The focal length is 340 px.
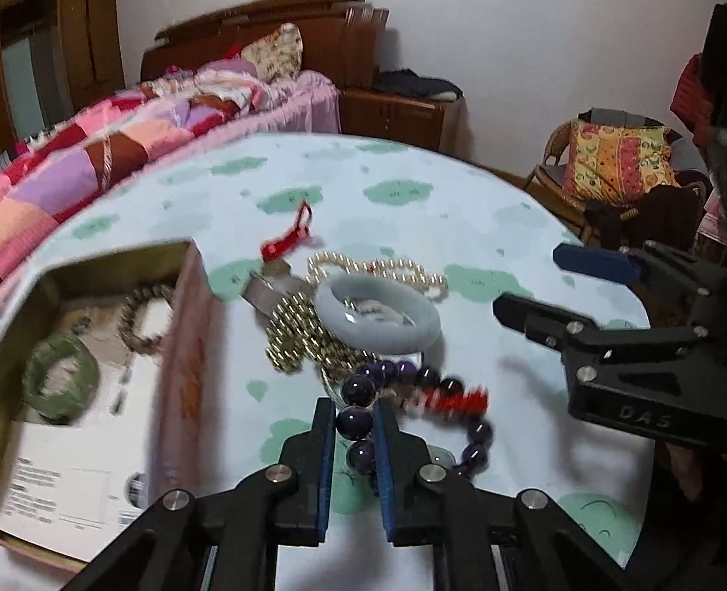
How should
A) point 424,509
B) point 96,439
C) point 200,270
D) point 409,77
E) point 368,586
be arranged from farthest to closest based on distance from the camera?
point 409,77 > point 200,270 > point 96,439 > point 368,586 > point 424,509

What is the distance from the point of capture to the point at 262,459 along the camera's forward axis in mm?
142

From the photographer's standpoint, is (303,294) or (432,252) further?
(432,252)

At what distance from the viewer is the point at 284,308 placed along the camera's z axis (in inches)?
7.23

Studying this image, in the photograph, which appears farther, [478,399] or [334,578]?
[478,399]

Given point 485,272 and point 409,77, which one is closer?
point 485,272

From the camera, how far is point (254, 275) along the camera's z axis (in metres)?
0.197

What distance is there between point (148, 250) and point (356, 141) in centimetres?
32.4

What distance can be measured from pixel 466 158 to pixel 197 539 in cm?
202.4

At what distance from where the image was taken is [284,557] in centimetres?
10.6

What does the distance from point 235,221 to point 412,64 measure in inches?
70.13

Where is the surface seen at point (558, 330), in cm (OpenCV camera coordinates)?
(8.4, 1.3, 12.6)

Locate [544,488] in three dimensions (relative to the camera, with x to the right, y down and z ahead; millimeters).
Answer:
(89, 90, 125)

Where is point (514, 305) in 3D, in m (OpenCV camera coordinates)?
(0.071, 0.004, 0.148)

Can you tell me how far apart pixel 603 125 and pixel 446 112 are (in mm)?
722

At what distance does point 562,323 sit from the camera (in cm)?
12.8

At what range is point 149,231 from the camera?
0.918ft

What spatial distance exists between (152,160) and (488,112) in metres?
1.610

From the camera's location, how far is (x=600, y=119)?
89.2 cm

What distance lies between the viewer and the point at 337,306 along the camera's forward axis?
0.171m

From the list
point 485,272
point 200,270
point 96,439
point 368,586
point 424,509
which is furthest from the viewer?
point 485,272

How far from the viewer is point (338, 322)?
0.166 meters

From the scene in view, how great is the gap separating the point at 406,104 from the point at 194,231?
1405 mm
